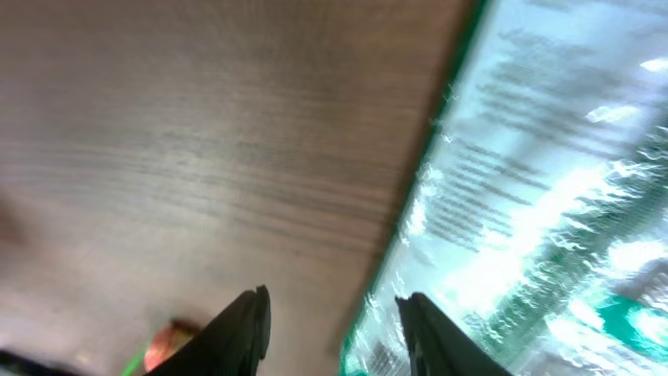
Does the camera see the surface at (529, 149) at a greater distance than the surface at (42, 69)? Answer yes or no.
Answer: no
